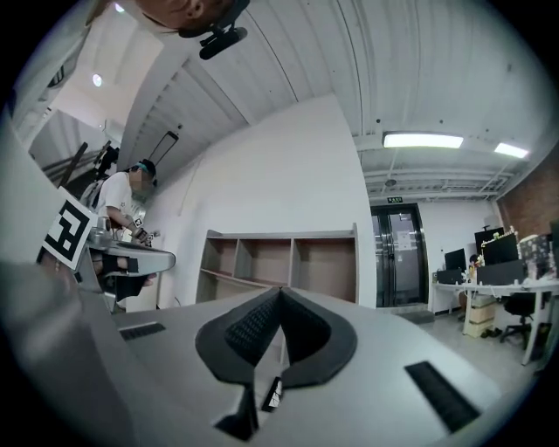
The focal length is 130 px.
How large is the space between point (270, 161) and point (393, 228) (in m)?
3.328

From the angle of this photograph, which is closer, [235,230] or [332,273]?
[332,273]

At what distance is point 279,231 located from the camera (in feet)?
2.499

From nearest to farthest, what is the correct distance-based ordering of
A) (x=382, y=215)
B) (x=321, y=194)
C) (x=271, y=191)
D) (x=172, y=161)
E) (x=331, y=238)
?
(x=331, y=238)
(x=321, y=194)
(x=271, y=191)
(x=172, y=161)
(x=382, y=215)

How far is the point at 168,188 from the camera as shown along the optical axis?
7.312 ft

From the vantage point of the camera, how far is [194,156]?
81.47 inches

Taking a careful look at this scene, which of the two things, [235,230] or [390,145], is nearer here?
[235,230]

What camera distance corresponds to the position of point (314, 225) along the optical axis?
684 millimetres

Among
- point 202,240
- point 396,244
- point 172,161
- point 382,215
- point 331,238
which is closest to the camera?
point 331,238

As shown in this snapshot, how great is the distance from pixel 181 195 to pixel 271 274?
185.1 centimetres

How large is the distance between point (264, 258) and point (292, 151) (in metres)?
0.812

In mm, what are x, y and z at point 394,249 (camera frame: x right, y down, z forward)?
(2628, 632, 2508)

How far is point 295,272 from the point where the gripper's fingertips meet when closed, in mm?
486

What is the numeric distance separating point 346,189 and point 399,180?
2.387m

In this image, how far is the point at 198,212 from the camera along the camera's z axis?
1.239m

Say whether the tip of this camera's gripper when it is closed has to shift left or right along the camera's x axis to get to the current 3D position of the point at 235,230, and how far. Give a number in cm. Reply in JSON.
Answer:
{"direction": "left", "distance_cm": 32.9}

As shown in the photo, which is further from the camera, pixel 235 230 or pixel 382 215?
pixel 382 215

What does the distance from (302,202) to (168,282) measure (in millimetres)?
1668

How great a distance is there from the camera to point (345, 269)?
0.541 metres

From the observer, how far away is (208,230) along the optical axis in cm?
84.1

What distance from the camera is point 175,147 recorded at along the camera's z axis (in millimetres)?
1858

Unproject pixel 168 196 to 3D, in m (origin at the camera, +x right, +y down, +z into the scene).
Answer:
(-2.149, -0.481, 2.009)

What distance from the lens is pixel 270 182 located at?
926 mm

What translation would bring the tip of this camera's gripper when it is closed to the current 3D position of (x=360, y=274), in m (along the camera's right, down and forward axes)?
(0.354, 0.179, 0.406)

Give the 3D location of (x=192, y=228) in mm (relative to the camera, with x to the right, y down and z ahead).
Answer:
(-918, 61, 1201)

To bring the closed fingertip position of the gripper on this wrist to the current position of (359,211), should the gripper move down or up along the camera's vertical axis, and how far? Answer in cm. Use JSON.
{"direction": "up", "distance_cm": 10.6}

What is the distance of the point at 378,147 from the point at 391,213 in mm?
2069
